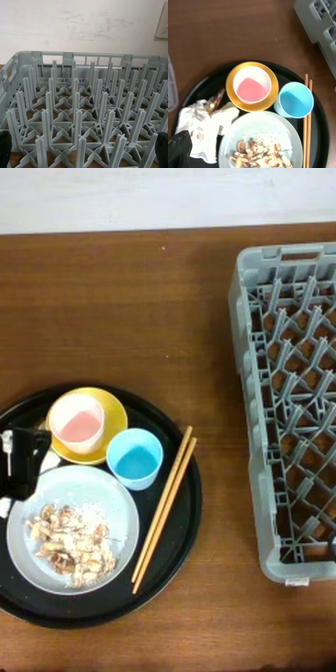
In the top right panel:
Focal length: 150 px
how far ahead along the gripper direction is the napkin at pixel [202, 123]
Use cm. 17 centimeters along the approach axis.
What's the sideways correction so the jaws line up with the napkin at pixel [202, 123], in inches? Approximately 5 inches left.
